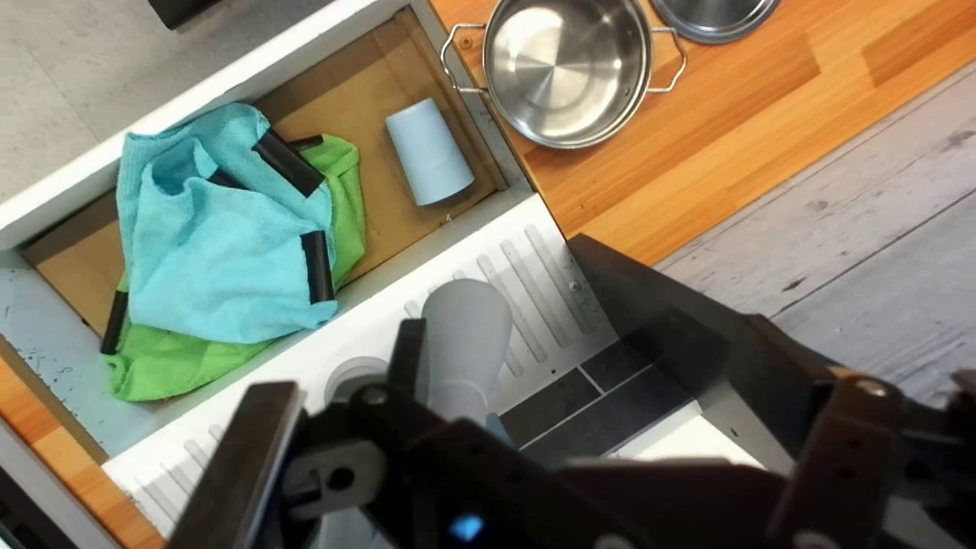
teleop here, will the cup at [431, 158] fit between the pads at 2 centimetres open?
No.
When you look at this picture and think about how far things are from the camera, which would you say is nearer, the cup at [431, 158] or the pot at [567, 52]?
Closer: the pot
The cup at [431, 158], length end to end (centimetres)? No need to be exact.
7 centimetres.
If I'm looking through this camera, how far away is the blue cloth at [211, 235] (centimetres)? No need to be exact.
Somewhere near 37 centimetres.
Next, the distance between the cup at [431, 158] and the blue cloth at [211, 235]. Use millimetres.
approx 156 millimetres
